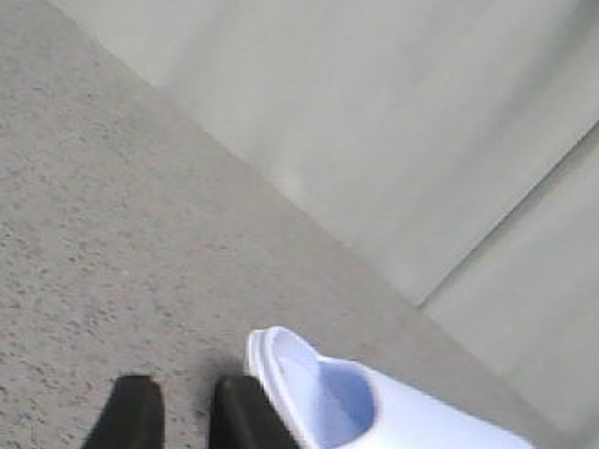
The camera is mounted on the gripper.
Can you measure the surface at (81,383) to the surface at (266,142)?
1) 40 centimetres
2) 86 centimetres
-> 1)
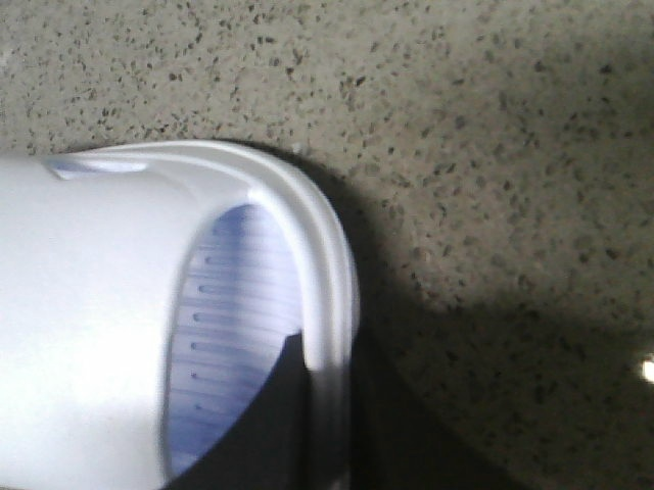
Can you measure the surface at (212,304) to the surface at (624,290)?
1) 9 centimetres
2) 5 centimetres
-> 1)
